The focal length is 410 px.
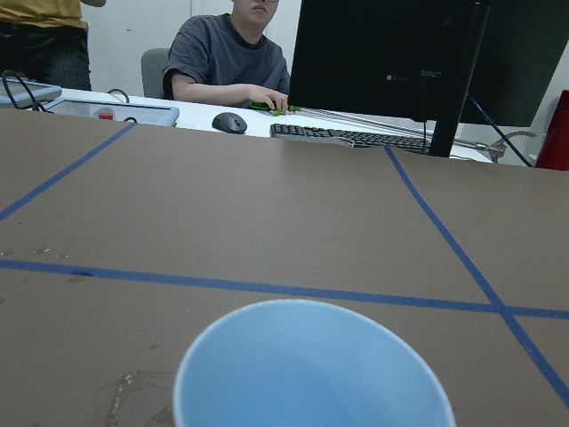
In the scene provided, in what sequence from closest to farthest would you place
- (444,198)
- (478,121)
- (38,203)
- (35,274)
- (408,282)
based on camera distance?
(35,274)
(408,282)
(38,203)
(444,198)
(478,121)

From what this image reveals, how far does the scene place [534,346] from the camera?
0.270 metres

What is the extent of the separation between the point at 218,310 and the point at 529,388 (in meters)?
0.191

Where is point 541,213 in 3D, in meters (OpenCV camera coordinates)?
(0.307, 0.001, 0.488)

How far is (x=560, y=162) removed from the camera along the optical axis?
723mm

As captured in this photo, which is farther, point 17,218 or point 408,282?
point 17,218

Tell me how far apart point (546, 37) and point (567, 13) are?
0.164 feet

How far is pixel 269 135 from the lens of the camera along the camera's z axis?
1.041 m

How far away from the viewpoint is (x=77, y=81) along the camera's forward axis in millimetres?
1546

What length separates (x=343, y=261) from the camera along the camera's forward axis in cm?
33.9

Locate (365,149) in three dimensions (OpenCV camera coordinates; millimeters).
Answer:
(128, -99, 646)

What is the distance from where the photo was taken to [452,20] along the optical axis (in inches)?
27.88

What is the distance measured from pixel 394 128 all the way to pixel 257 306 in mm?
1091

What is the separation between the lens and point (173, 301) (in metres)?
0.270

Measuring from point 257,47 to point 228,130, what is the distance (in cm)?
56.4

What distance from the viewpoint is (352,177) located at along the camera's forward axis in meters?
0.527

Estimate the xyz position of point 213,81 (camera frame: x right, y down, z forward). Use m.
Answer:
(-0.242, -0.446, 1.401)

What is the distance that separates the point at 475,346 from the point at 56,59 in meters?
1.735

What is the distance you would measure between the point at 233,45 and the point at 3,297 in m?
1.295

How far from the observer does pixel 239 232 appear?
0.363 m

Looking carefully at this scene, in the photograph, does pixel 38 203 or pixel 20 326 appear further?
pixel 38 203

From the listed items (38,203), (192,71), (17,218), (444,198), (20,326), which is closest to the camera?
(20,326)

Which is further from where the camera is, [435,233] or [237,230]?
[435,233]
